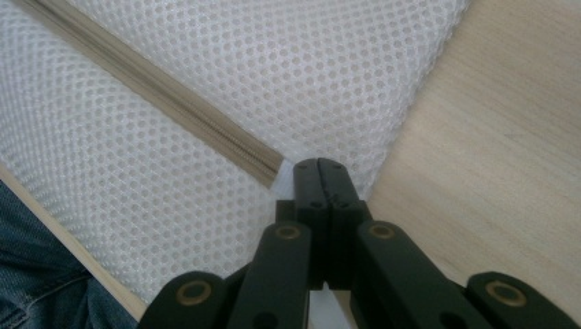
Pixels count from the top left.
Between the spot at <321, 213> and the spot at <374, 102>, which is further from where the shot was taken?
spot at <374, 102>
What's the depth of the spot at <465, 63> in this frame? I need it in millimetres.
106
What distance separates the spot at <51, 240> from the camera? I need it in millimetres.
226
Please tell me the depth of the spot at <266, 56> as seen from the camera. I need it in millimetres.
100
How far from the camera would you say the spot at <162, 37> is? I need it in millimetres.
113
